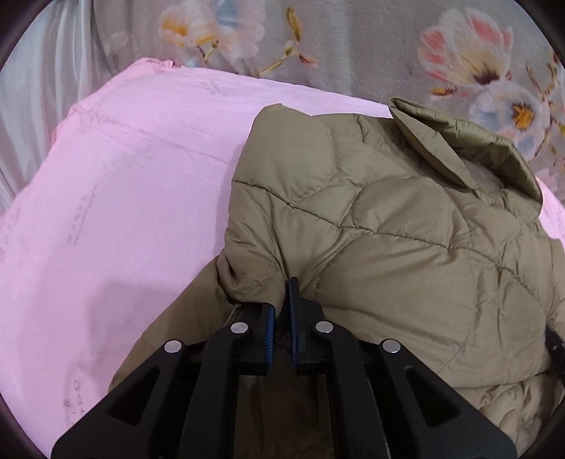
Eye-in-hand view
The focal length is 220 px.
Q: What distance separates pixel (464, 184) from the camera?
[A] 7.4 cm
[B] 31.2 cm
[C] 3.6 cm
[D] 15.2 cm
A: D
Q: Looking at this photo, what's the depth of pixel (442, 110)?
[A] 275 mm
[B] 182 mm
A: A
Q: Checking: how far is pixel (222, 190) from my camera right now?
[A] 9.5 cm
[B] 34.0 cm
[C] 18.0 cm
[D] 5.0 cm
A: C
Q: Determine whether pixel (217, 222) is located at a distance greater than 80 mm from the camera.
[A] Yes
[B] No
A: A
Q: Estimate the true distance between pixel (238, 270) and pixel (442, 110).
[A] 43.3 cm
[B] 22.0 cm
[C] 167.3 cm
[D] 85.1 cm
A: A
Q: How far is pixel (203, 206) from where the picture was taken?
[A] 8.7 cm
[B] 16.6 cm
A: B
